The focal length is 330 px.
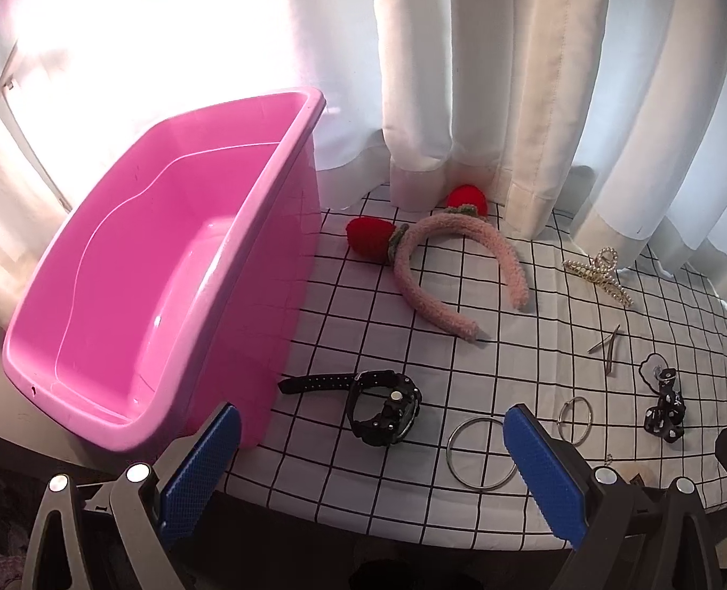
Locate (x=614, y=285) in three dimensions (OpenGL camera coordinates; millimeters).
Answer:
(319, 17, -327)

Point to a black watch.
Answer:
(381, 407)

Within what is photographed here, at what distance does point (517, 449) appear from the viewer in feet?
0.302

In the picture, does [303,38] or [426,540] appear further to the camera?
[303,38]

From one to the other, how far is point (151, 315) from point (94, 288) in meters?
0.101

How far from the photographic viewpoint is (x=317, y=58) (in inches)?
10.93

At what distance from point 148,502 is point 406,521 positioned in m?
0.247

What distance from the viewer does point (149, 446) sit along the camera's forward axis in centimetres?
11.7

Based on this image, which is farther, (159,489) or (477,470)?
(477,470)

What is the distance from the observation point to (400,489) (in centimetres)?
25.5

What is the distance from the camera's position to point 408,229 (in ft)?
1.249

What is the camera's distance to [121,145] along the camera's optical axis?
425 mm

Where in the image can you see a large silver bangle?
(479, 453)

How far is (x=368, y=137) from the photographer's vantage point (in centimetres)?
41.3

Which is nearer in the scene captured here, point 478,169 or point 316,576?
point 478,169

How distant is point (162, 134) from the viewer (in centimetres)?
33.1

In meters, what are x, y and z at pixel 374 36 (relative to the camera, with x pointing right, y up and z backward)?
(0.009, 0.287, -0.279)

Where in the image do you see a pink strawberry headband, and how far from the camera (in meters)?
[448,267], 0.387 meters

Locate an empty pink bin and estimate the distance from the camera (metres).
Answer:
(123, 308), 0.316 metres

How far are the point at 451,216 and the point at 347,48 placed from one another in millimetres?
237

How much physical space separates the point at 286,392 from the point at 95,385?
0.744 feet
